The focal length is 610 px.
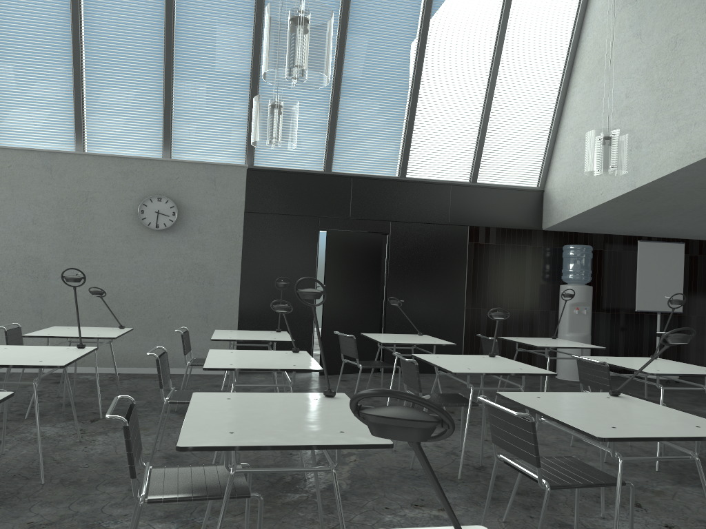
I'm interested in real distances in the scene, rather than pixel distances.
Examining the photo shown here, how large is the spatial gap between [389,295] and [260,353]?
12.5 feet

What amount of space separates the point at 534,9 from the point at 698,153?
10.2 ft

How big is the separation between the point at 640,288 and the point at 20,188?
782cm

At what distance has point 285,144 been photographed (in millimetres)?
5062

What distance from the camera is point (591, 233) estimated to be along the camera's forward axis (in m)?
8.51

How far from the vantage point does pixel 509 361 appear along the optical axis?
4368 millimetres

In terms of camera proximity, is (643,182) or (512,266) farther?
(512,266)

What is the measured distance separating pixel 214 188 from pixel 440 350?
3.56m

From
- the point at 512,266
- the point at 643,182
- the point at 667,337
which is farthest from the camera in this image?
the point at 512,266

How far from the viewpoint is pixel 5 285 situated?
6.83m

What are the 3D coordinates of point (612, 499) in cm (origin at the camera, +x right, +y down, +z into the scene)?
(150, 135, 352)

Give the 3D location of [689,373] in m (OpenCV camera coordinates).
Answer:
(2.28, 0.74, 4.13)

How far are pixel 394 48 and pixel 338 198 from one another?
1.97m

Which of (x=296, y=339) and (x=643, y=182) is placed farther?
(x=296, y=339)

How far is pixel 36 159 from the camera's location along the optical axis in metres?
6.95

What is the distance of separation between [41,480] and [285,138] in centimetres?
285

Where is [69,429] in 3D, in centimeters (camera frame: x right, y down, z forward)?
(-210, 122, 453)

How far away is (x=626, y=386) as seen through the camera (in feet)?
25.1

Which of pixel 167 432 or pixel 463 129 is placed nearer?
pixel 167 432

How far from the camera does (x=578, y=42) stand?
7.83 m

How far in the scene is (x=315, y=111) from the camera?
7.59 metres

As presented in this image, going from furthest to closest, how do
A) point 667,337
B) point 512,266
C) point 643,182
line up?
point 512,266
point 643,182
point 667,337

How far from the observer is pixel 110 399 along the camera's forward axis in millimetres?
5645
